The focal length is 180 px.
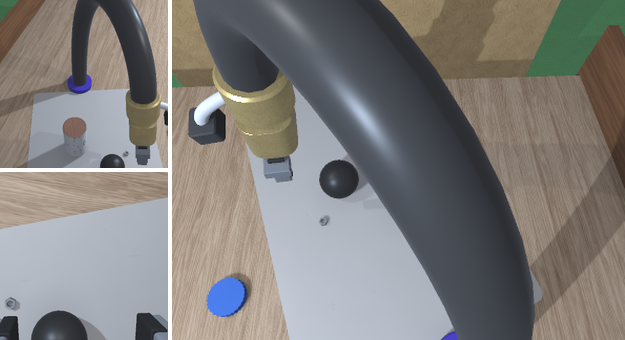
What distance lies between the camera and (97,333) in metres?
0.268

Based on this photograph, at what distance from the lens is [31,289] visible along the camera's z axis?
242 millimetres

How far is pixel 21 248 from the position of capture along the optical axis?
236 millimetres

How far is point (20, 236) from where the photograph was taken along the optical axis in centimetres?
23.5

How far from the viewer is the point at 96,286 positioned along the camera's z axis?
0.265 metres

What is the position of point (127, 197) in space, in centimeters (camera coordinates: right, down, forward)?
(6.3, -8.4, 27.2)

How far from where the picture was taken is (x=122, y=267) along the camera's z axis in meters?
0.274

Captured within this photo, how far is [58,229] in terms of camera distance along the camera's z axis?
0.248 meters

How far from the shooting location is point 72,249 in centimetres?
25.4

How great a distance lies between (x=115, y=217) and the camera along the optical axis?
0.879 feet

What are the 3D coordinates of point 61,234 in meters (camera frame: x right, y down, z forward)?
(-0.031, -0.030, 0.249)

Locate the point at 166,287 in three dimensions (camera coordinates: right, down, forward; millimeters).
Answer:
(124, 48, 293)
